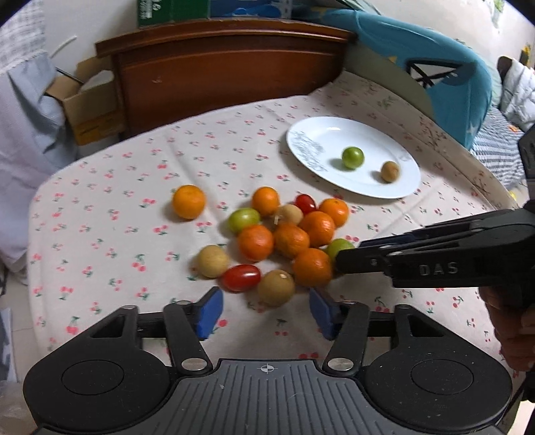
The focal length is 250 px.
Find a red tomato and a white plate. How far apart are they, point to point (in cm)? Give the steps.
Red tomato: at (242, 277), depth ≈ 19.1 cm
White plate: at (318, 141), depth ≈ 35.5 cm
Offset across the image ≈ 19.6 cm
Depth offset = 35.5 - 19.1 = 16.4 cm
Distance = √(offset across the image² + depth offset²) = √(19.6² + 16.4²) = 25.6 cm
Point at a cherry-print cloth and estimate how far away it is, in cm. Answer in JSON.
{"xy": [108, 242], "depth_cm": 21.5}
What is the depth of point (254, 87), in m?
0.429
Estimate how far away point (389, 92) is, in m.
0.377
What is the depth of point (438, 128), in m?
0.319
